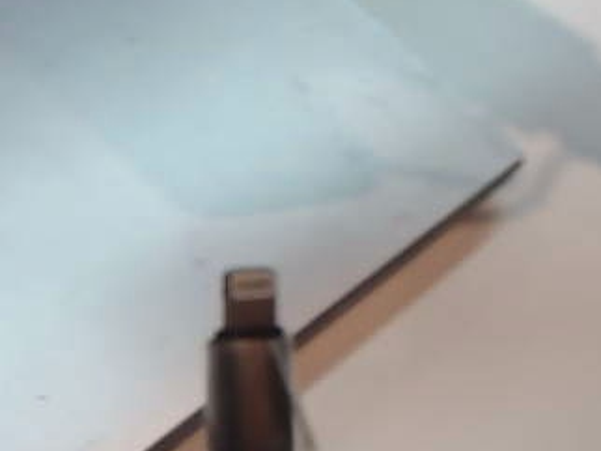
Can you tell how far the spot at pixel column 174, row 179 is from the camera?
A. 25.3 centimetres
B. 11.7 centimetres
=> A
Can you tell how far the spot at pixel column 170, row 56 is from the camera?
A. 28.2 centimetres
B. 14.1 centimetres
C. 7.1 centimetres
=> A
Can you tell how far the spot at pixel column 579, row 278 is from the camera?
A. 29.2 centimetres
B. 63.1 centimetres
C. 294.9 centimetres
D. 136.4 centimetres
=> A
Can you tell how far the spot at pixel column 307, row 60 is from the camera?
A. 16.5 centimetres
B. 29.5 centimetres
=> B
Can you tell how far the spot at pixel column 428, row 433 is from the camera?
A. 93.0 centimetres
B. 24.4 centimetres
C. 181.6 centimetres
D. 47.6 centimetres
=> B
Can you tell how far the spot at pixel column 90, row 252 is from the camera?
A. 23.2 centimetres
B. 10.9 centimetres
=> A
